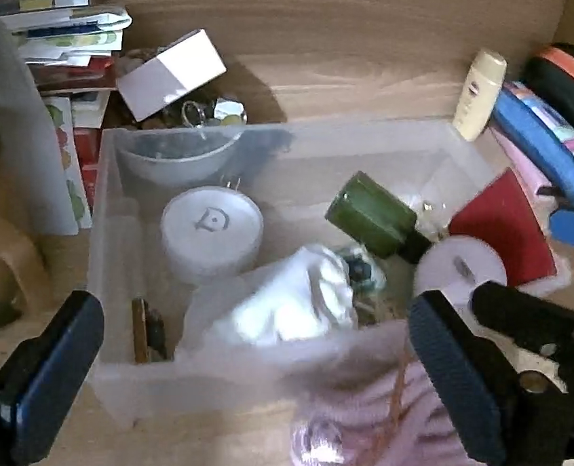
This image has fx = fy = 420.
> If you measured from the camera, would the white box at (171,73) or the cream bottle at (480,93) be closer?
the white box
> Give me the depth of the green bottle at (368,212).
322 millimetres
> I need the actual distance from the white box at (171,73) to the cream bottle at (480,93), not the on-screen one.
315 millimetres
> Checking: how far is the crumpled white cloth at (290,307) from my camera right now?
233 millimetres
